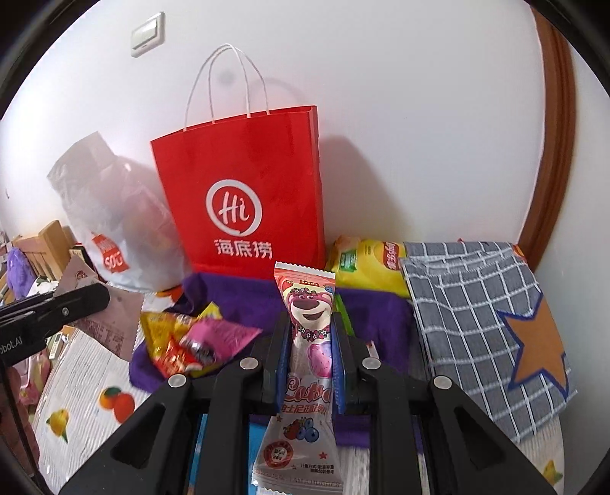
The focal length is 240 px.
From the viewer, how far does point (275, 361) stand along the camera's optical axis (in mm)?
79

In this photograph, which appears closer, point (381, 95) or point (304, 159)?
point (304, 159)

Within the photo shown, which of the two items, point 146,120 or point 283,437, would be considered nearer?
point 283,437

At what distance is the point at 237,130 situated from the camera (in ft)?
0.740

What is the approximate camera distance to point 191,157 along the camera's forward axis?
0.253m

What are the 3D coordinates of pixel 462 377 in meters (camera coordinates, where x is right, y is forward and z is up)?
(0.175, 0.202, -0.136)

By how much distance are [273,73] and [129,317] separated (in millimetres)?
491

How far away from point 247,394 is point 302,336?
0.142 feet

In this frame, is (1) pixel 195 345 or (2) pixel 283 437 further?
(1) pixel 195 345

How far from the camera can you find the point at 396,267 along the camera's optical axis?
14.08 inches

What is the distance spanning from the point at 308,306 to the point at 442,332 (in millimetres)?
209

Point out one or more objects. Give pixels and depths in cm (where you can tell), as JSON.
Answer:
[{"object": "star", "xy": [538, 348]}, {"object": "pink Lotso bear snack packet", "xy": [309, 343], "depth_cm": 10.3}, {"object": "red bag", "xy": [244, 198], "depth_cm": 28.3}, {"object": "yellow packet", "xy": [366, 267], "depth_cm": 35.7}, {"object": "purple cloth", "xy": [236, 301], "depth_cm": 36.4}]

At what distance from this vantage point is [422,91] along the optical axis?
0.269m

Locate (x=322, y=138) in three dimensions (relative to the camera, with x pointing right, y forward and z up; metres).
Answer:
(0.021, 0.343, 0.194)

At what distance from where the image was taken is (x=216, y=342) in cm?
25.0

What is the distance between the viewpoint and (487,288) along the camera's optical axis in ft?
0.973

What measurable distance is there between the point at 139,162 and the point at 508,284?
0.743 meters

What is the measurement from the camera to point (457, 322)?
27.1 cm
